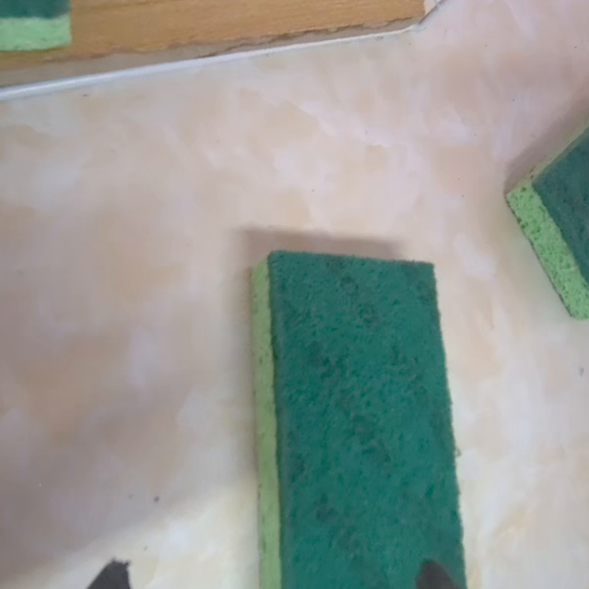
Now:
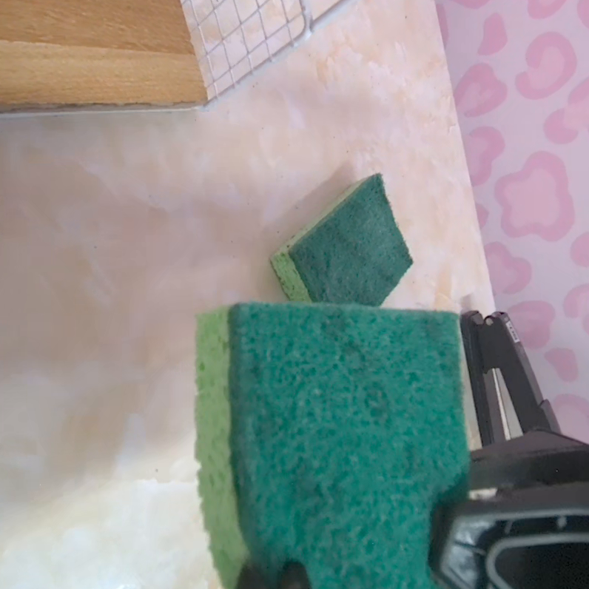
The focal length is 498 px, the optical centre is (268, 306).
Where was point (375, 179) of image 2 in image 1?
out of view
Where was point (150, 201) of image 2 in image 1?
[367, 138]
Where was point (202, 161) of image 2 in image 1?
[419, 90]
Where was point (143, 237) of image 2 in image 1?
[362, 178]
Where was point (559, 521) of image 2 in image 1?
out of view
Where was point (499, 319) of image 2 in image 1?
out of view
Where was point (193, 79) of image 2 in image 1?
out of view
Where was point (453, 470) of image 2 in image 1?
moved
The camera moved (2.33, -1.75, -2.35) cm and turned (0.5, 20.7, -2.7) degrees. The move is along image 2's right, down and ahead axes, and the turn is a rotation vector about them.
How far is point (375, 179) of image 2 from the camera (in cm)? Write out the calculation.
Same point in image 1: out of view, so can't triangulate
Depth by eye ~ 34.4 cm
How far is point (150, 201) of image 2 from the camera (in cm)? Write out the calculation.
Same point in image 1: (367, 138)
Lens distortion: small, but non-square pixels can throw off triangulation
Depth by eye ~ 23.4 cm
